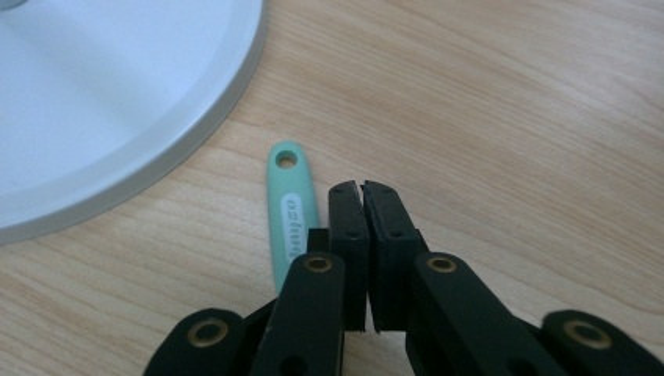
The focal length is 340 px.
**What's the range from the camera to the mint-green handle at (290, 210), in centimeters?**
11.7cm.

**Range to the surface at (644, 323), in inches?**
4.5in.

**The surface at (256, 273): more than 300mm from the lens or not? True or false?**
False.

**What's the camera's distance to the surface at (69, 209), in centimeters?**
11.3cm.

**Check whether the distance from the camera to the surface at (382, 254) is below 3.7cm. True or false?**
False.

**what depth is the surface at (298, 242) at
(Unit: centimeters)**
10.3cm.

